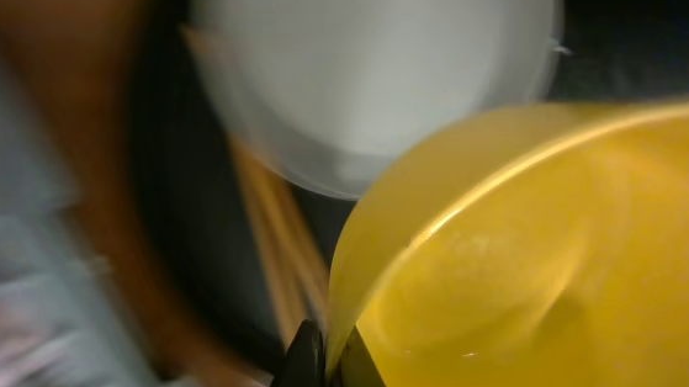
Operator: What's the depth to point (238, 380)?
Robot: 29.2 cm
Operator: What's the depth to point (344, 162)?
Robot: 25.0 cm
Operator: What's the depth to point (137, 33)?
Robot: 25.1 cm
Operator: What's the depth to point (191, 229)?
Robot: 27.3 cm
Operator: What's the depth to point (682, 12)?
Robot: 21.9 cm
Operator: What's the depth to point (604, 351)?
Robot: 13.7 cm
Operator: what is distance of point (295, 118) to the camera
Robot: 24.9 cm
